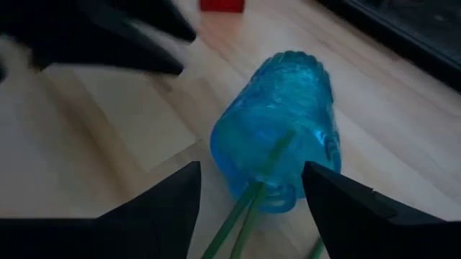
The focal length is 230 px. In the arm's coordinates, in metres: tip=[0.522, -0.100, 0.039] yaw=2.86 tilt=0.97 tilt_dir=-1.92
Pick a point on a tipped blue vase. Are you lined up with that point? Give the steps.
Tipped blue vase: at (277, 126)
Spot straight below the gripper: (249, 185)
Offset right in the picture ≈ 0.010 m
Offset up in the picture ≈ 0.019 m
Picture right, in the arm's axes = (cos(yaw), sin(yaw)) = (cos(2.86), sin(2.86)) = (-0.961, 0.278)
Picture up, in the arm's axes = (-sin(yaw), cos(yaw)) = (-0.278, -0.961)
Move = offset right · picture right + offset up · picture up = 0.010 · (-0.961, 0.278) + 0.019 · (-0.278, -0.961) = (-0.015, -0.015) m
Target = tip + move = (0.522, -0.100) + (-0.015, -0.015) = (0.507, -0.115) m
Distance to move = √((-0.015)² + (-0.015)²) = 0.021 m
Lined up (within 0.02 m)? 0.021 ≥ 0.02, so no
